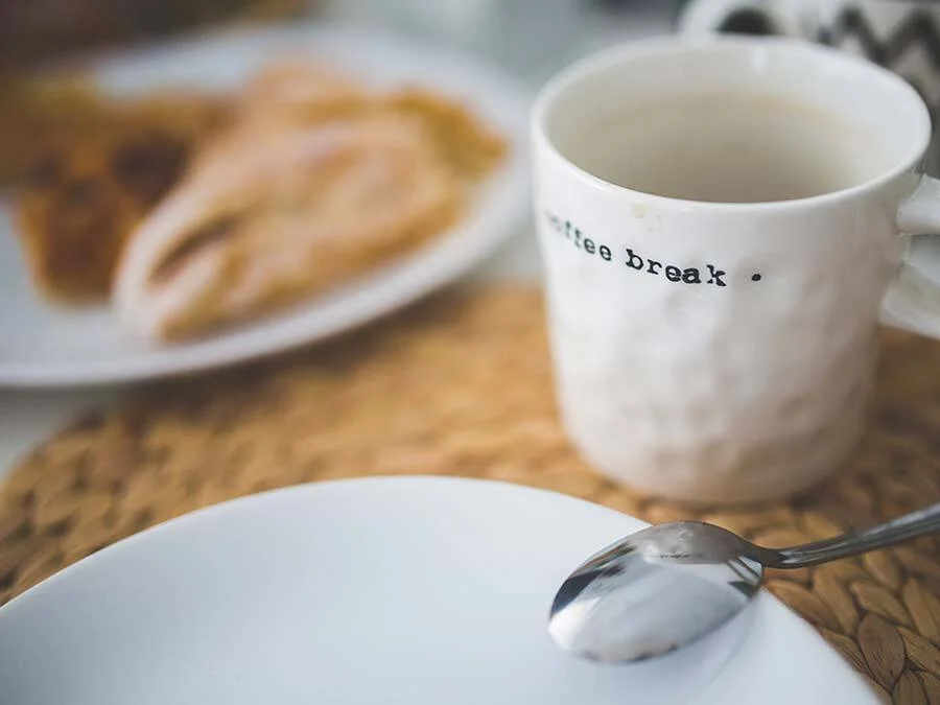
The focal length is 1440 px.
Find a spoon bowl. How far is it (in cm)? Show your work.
Position in the image: (654, 591)
Endpoints: (549, 631), (756, 560)
Size in the image = sqrt((756 - 549)^2 + (631 - 560)^2) = 219 px
Physical size ≈ 4.3 cm
Distance = focal length * physical size / size in the image = 1440 * 4.3 / 219 = 28.3 cm
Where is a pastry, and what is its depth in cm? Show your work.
Position in the image: (282, 219)
Endpoints: (113, 295), (436, 150)
Size in the image = sqrt((436 - 113)^2 + (295 - 150)^2) = 354 px
Physical size ≈ 10.2 cm
Distance = focal length * physical size / size in the image = 1440 * 10.2 / 354 = 41.5 cm
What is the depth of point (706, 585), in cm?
28.1
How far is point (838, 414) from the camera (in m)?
0.329
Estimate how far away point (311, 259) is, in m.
0.408
